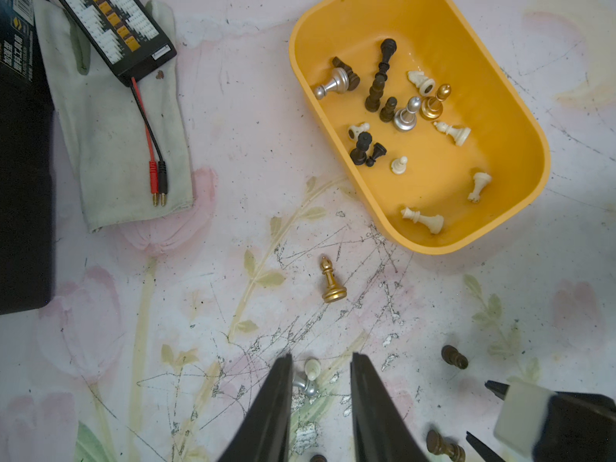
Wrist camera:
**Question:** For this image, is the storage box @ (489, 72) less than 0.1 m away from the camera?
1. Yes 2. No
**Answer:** 2

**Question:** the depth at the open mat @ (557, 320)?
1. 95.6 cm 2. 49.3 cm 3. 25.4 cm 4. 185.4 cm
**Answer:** 3

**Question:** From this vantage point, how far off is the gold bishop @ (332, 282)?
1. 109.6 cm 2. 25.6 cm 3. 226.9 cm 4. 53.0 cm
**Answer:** 2

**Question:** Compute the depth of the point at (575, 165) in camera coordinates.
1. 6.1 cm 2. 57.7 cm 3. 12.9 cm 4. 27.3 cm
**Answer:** 4

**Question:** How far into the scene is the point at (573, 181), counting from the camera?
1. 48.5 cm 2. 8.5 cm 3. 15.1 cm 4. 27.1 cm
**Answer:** 4

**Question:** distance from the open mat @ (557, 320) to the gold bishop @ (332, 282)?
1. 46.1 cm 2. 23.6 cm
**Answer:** 2

